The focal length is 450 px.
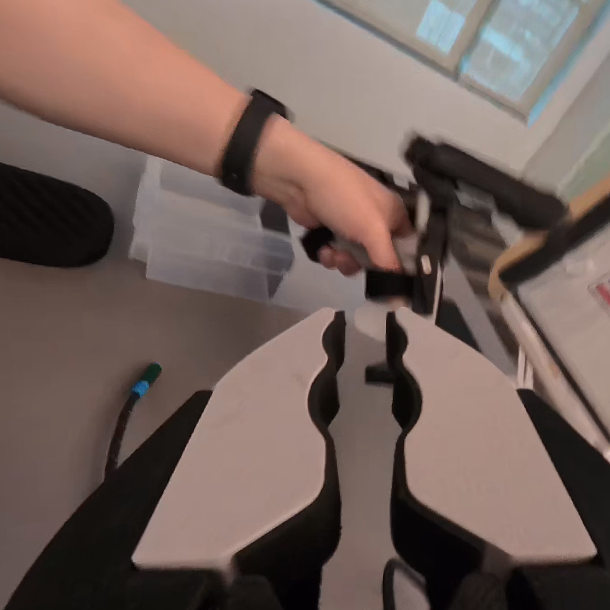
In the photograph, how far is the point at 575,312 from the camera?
16.22 inches

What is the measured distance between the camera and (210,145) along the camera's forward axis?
12.06 inches

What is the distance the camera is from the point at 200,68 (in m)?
0.302

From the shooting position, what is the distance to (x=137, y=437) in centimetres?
36.3

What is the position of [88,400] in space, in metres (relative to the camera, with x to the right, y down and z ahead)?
(-0.164, 0.077, 0.375)

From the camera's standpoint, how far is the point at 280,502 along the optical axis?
0.070 metres

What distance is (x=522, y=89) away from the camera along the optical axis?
3088 millimetres

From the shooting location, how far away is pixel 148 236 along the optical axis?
0.459 m

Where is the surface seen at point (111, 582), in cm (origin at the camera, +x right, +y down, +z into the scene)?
(-2.6, 3.8, 6.3)

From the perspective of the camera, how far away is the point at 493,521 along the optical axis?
0.205 feet

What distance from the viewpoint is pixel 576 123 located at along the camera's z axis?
3026 mm

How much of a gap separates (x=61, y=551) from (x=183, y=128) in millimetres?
275

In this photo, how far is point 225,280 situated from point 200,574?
1.501 ft

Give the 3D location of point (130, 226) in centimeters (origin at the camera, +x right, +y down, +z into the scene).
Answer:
(-19.1, -8.6, 55.6)
